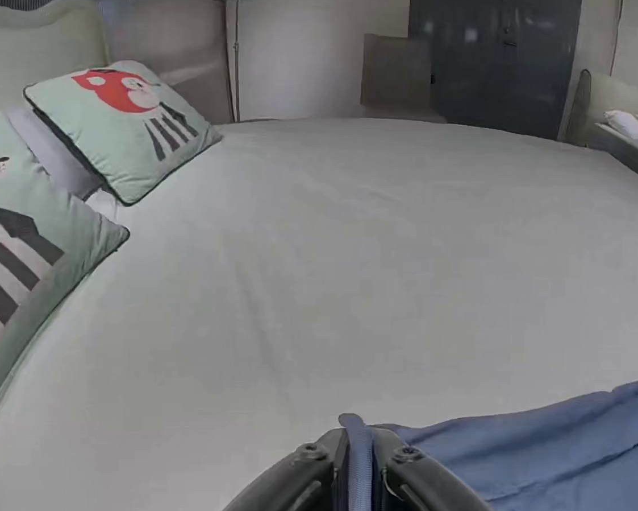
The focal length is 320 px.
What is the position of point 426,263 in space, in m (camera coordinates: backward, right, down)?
(-0.365, 0.126, 0.008)

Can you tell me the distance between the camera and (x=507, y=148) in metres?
0.780

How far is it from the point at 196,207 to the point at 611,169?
3.896 ft

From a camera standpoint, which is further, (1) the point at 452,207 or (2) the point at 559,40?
(2) the point at 559,40

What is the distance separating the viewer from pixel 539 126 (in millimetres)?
2302

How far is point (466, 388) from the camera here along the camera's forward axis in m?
0.225

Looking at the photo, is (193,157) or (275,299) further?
(193,157)

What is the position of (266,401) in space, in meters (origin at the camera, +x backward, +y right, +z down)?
(-0.237, -0.045, 0.113)

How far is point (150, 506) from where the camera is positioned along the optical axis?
0.167 metres

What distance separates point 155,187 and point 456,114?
248.6cm

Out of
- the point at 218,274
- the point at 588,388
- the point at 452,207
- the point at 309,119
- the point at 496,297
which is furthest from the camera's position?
the point at 309,119

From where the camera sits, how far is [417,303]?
12.25 inches

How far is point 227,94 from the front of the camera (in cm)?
227.2

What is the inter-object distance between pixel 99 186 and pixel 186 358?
602 mm

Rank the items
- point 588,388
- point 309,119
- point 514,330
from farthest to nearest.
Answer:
point 309,119 → point 514,330 → point 588,388

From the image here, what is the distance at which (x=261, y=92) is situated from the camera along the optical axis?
91.71 inches

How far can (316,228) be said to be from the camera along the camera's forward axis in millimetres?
444

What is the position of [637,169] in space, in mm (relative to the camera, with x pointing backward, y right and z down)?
(-1447, 2144, -704)

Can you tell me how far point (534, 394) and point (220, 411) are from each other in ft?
0.856

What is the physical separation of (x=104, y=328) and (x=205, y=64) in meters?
2.216

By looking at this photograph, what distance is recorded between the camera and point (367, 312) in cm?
30.8

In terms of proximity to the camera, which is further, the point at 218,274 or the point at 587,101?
the point at 587,101

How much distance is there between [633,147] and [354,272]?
2.541m
